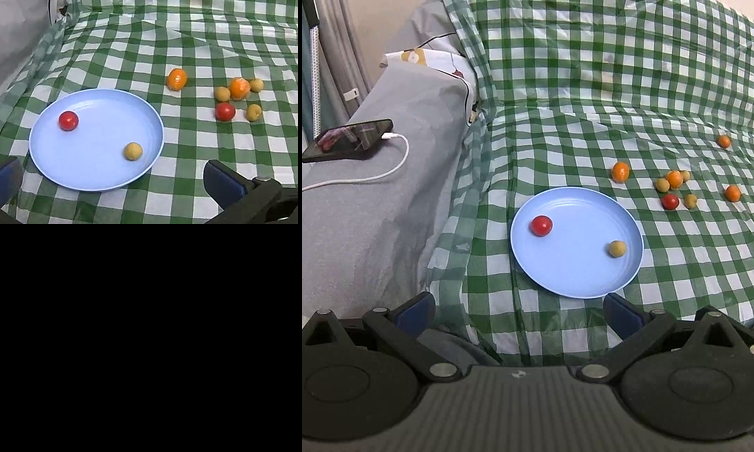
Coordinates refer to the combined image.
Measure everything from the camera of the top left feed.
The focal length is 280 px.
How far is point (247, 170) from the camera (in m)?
0.35
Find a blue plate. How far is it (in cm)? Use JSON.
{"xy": [100, 180], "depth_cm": 35.8}
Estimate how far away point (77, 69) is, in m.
0.53
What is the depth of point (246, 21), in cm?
63.0
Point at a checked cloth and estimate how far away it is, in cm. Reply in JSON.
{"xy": [228, 12], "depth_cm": 68.0}
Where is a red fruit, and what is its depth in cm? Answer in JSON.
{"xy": [68, 121], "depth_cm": 42.6}
